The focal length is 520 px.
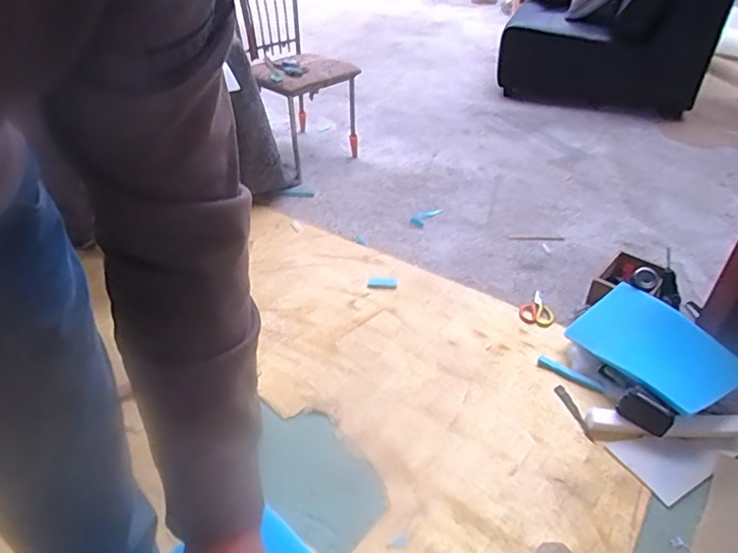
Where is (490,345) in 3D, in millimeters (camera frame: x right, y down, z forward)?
(346, 196, 1478)

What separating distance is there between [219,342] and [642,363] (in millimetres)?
1235

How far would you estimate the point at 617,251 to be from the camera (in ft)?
5.737

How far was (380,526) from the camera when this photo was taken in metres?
1.109

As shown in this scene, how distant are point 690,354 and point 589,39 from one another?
1848mm

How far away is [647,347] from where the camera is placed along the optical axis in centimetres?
131.1

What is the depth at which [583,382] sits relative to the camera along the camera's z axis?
134.2 centimetres

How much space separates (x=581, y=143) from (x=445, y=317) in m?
1.347

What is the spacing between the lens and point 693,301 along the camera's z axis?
1.522 meters

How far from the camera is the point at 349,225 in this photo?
208.5 cm

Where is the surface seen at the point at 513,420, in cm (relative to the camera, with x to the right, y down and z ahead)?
(35.7, 35.5, 128.5)

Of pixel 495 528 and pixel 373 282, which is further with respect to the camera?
pixel 373 282

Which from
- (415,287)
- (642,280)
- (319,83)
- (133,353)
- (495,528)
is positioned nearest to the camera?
(133,353)

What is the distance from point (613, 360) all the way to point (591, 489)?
1.102 ft

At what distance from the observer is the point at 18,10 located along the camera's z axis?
0.190 m

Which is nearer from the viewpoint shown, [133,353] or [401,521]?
[133,353]

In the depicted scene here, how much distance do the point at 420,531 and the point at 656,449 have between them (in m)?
0.562

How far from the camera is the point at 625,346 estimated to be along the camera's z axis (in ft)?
4.442

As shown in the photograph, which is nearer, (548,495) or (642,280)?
(548,495)

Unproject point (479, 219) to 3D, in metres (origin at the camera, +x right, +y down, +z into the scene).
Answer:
(0.439, -0.227, 2.059)

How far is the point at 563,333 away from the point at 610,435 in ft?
1.132

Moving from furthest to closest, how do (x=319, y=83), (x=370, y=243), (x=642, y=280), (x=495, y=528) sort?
(x=319, y=83) → (x=370, y=243) → (x=642, y=280) → (x=495, y=528)

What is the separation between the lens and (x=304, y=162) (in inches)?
97.15
